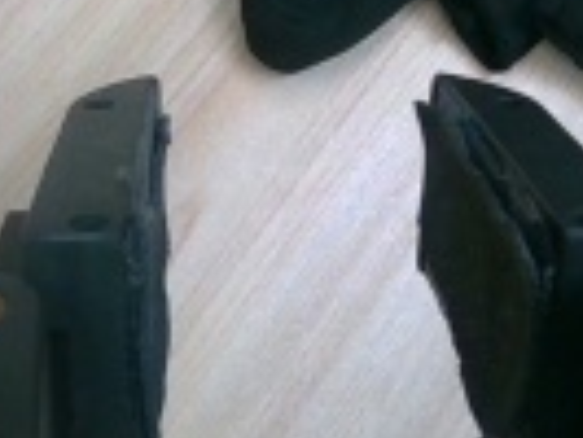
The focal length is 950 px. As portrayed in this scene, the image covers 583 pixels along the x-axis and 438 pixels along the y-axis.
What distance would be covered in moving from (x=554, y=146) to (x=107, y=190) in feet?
0.144

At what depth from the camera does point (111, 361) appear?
84 mm

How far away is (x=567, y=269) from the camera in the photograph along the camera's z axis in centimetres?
8.1

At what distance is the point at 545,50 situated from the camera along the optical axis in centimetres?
21.4

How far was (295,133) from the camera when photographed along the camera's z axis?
7.72 inches

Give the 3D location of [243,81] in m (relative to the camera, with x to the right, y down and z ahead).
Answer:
(-0.010, -0.028, 0.194)

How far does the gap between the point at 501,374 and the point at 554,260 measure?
0.015 metres

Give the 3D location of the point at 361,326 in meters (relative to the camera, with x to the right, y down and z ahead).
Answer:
(0.014, 0.022, 0.198)

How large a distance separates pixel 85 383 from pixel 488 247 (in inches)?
1.59

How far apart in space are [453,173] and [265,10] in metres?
0.092

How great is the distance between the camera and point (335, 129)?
19.9 cm

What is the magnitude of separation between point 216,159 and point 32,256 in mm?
112

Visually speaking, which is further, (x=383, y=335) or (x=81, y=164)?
(x=383, y=335)

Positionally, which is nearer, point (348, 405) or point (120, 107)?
point (120, 107)

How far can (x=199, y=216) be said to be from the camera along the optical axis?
189 mm

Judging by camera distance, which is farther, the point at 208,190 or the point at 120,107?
the point at 208,190

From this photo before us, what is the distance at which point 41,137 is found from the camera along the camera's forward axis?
18.1cm

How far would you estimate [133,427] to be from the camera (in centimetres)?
8.7

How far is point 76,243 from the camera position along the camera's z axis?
0.081 meters

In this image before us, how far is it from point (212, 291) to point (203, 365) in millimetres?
15

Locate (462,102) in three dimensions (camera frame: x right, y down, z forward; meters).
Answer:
(0.019, -0.013, 0.108)
